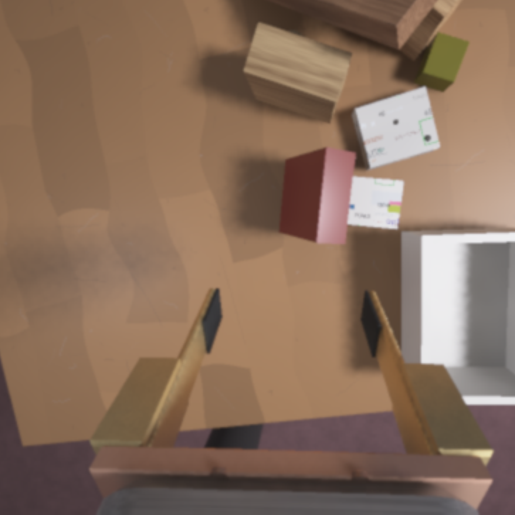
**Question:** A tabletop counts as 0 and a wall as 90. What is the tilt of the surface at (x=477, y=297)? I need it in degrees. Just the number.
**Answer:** 0

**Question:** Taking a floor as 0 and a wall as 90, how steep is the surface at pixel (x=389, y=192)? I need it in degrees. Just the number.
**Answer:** 0

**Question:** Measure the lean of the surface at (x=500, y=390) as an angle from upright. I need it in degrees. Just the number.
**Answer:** 2

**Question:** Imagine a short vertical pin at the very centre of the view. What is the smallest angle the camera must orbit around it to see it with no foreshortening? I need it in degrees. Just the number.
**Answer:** 77

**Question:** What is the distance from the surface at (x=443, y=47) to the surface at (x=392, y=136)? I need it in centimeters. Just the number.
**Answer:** 8.3

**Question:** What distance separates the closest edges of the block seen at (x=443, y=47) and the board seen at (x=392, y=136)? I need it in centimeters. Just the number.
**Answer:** 0.8

